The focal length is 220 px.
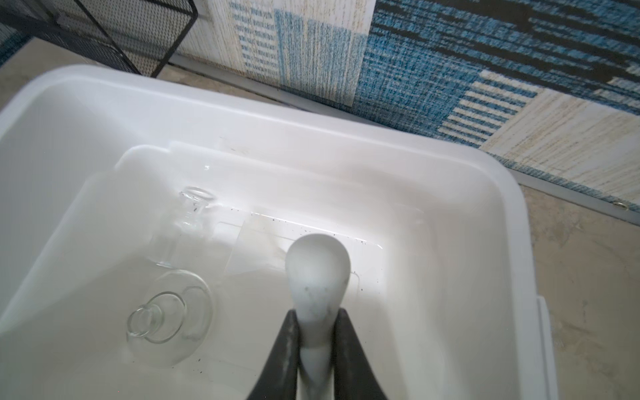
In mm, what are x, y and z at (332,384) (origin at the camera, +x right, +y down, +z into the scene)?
(6, 64, 82)

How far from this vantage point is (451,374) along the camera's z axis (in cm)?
13.9

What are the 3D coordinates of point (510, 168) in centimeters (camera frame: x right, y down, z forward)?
(30.7, -4.2, 35.6)

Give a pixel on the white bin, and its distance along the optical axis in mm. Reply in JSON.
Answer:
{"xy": [381, 139], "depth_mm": 142}

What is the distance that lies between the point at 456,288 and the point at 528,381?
2.19 inches

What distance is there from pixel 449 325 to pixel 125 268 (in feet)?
0.988

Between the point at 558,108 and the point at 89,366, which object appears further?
the point at 558,108

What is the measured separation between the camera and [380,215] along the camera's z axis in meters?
0.222

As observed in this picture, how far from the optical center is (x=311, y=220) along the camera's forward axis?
281mm

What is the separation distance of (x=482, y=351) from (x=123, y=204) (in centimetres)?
30.1

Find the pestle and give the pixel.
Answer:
(317, 273)

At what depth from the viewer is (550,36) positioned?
0.219 meters

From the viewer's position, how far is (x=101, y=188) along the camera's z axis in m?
0.195

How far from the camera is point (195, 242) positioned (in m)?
0.287

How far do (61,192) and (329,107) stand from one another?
0.337 m

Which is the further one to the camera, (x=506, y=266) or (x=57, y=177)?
(x=57, y=177)

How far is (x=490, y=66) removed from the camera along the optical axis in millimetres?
258

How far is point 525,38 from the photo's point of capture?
227mm

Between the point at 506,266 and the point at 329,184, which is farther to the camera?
the point at 329,184
